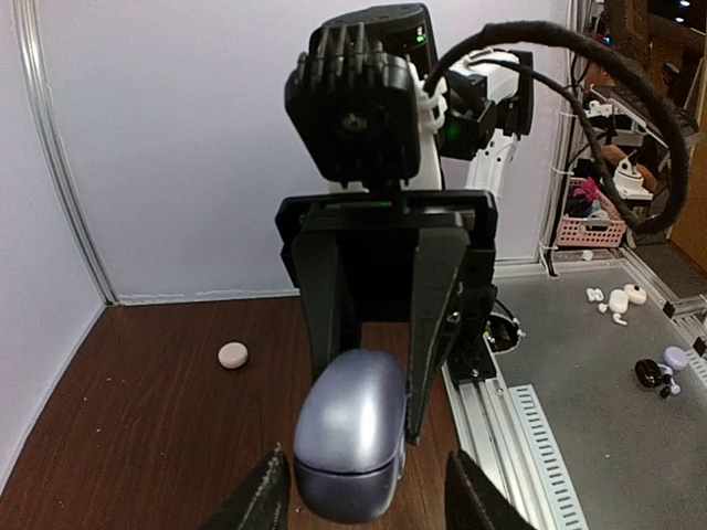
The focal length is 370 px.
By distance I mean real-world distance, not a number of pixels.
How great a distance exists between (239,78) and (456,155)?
46.8cm

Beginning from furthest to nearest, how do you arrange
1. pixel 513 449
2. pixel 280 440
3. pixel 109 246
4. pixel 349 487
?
pixel 109 246
pixel 280 440
pixel 513 449
pixel 349 487

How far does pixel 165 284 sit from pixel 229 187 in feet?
0.969

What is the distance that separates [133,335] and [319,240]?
0.666 meters

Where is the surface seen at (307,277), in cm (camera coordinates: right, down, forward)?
(-2.2, 0.0, 14.7)

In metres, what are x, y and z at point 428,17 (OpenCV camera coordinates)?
(0.039, -0.155, 0.183)

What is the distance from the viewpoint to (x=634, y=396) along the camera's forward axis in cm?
44.8

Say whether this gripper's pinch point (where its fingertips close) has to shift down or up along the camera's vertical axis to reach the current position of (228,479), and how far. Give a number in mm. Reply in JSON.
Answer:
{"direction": "down", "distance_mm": 205}

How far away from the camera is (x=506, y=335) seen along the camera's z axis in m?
0.587

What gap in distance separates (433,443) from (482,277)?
334 mm

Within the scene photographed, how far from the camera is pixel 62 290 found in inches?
23.90

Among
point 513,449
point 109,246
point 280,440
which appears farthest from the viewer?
point 109,246

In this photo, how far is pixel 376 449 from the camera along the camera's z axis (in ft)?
0.283

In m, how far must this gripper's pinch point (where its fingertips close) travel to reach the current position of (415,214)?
0.099

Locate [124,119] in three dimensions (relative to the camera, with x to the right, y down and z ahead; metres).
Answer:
(-0.449, -0.295, 0.558)

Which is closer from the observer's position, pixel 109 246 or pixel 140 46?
pixel 140 46

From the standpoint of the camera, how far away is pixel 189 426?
1.540ft

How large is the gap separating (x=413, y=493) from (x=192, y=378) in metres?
0.384

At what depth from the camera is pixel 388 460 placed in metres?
0.088

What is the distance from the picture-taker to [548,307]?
2.092 feet

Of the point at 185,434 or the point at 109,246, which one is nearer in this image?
the point at 185,434

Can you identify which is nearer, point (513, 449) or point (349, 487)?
point (349, 487)

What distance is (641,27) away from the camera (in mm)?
446

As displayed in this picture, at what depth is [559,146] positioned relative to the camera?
2.009 feet

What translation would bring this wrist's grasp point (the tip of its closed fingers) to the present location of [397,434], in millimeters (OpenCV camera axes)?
(8, -9, 3)

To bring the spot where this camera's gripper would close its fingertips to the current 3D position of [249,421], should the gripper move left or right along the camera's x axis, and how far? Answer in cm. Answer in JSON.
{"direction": "left", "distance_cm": 16.2}

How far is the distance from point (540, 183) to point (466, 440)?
0.510 meters
